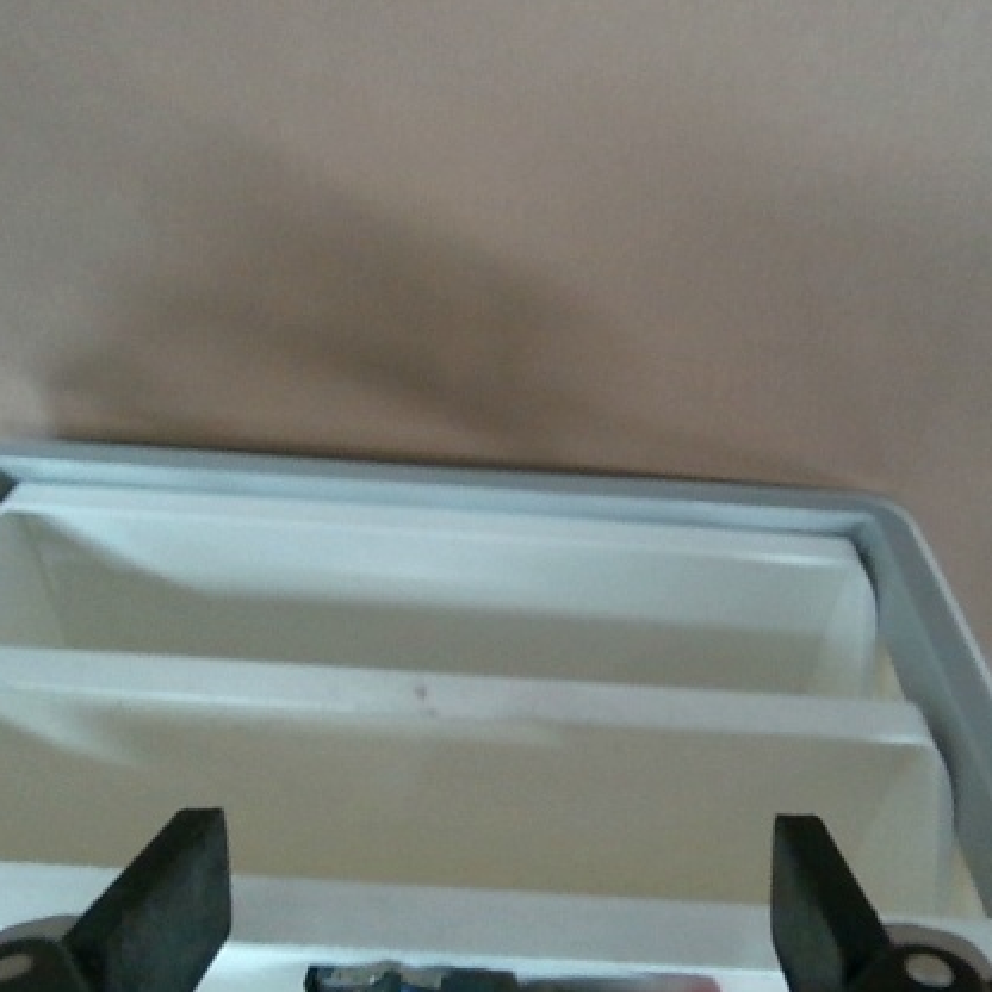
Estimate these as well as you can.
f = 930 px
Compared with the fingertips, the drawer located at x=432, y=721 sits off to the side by 0.019 m left.
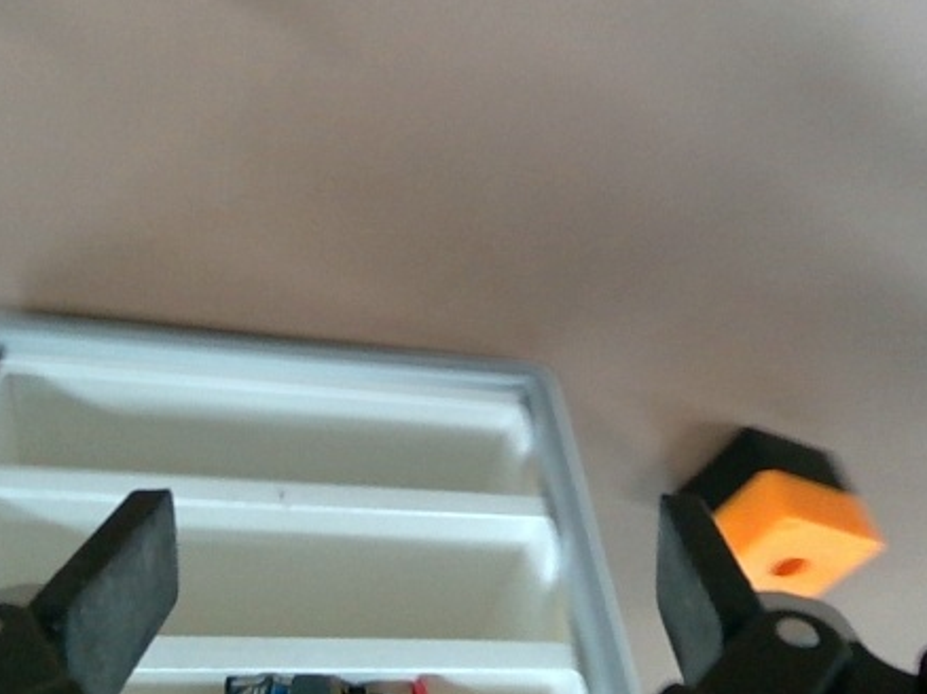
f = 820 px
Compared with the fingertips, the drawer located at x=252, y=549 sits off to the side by 0.084 m left.
